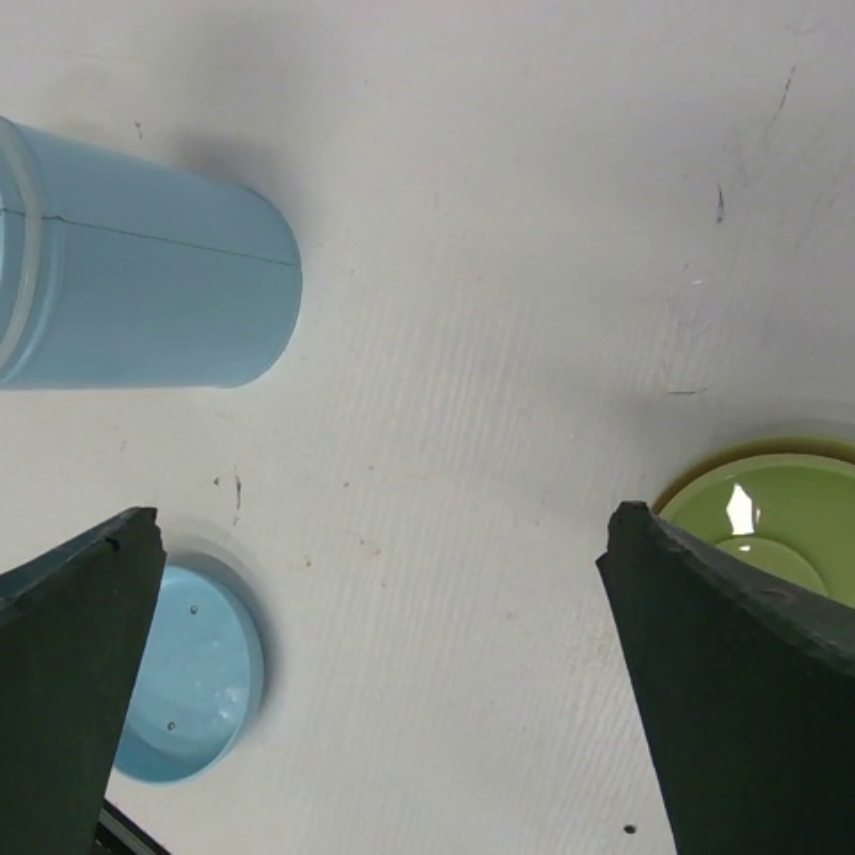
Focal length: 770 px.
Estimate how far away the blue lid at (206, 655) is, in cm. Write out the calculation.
Real span ≈ 10.3 cm
Endpoints: (173, 781), (224, 588)
Span in the image = √((224 - 173)² + (781 - 588)²) = 200 px
Depth = focal length × real span / span in the image = 770 × 10.3 / 200 = 39.7 cm
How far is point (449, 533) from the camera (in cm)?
34.2
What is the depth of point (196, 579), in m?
0.413
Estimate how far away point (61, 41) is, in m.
0.466
